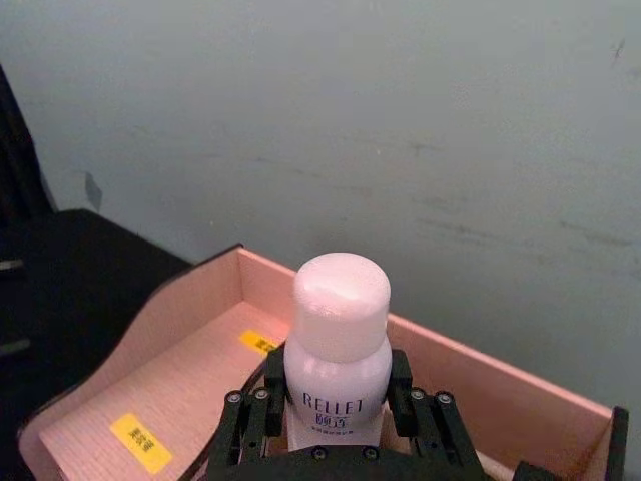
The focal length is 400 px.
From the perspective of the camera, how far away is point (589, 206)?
244 millimetres

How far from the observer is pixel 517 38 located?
0.761 feet

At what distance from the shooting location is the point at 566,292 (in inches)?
10.79

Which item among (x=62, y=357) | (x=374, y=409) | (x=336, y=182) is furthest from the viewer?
(x=62, y=357)

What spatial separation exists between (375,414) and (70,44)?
641mm

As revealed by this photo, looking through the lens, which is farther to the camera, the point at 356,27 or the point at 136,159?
the point at 136,159

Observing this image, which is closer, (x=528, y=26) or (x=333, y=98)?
(x=528, y=26)

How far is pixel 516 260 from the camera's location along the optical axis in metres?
0.287

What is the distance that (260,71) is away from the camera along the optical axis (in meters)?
0.361

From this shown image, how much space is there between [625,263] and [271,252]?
1.070ft

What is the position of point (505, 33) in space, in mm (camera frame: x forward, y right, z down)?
(235, 113, -125)

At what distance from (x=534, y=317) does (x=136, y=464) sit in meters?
0.286

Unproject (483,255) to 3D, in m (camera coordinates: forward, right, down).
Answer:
(0.301, 0.127, 0.011)

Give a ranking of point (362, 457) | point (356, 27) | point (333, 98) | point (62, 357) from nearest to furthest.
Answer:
point (362, 457) → point (356, 27) → point (333, 98) → point (62, 357)

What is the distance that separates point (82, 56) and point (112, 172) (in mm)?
171

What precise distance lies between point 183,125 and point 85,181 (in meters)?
0.361

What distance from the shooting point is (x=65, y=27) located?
538 millimetres

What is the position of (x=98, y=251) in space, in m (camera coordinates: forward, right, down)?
(0.612, -0.342, 0.016)

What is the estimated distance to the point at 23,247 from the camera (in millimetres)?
622

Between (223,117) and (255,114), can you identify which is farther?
(223,117)

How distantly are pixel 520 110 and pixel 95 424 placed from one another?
33.4 cm

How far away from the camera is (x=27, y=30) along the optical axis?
1.993ft

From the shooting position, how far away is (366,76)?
0.301m
